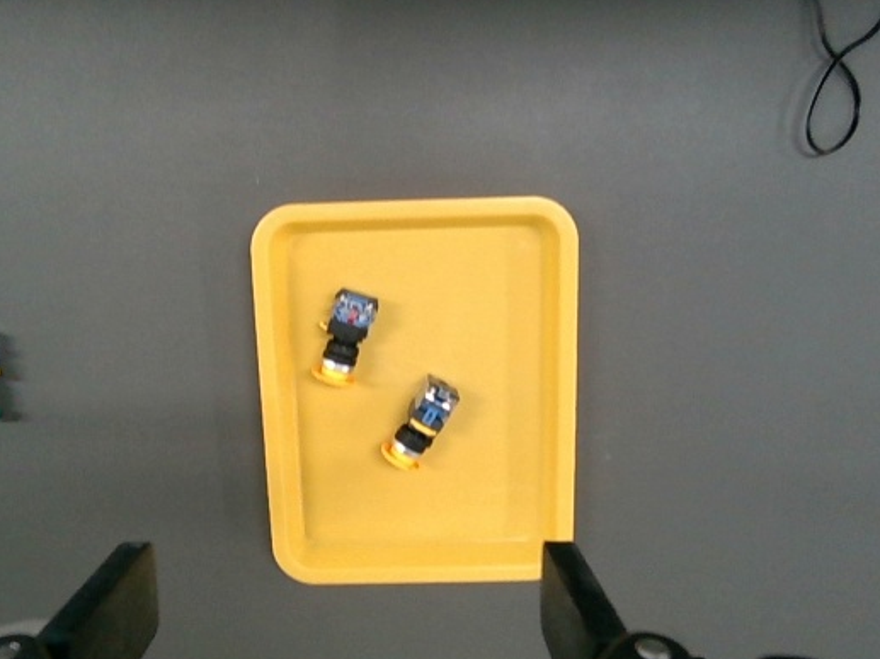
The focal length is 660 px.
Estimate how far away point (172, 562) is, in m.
0.62
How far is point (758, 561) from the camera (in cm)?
59.7
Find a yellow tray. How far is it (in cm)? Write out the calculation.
Pixel: (417, 217)
Edges: (413, 199), (420, 582)
Size in pixels = √((420 − 413)² + (582 − 199)²) = 383 px
Real size ≈ 33.7 cm
Distance from the camera = focal length × real size ÷ size in pixels = 660 × 33.7 ÷ 383 = 58.1 cm
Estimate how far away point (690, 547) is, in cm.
59.8
